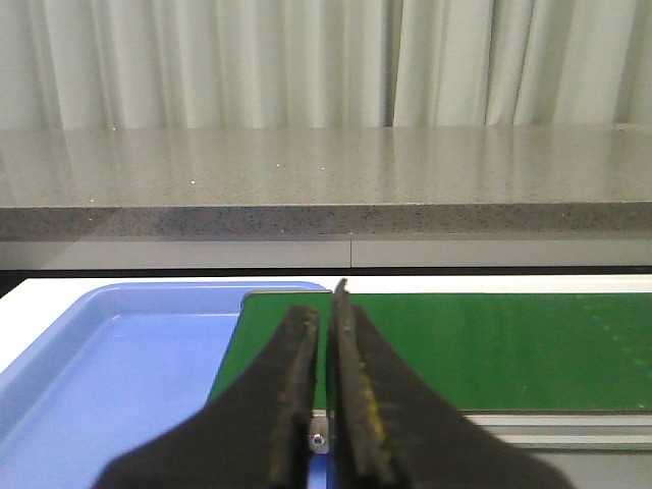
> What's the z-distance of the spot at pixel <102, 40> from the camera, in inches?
Close to 42.9 inches.
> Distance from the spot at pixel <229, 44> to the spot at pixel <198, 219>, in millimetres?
That's roughly 619 millimetres.
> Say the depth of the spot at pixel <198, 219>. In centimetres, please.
61.4 centimetres, roughly.
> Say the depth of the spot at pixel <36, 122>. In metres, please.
Depth: 1.148 metres.
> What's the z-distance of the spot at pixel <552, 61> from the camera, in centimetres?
Depth: 110.9 centimetres.
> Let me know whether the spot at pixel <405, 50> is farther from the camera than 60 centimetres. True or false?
True.
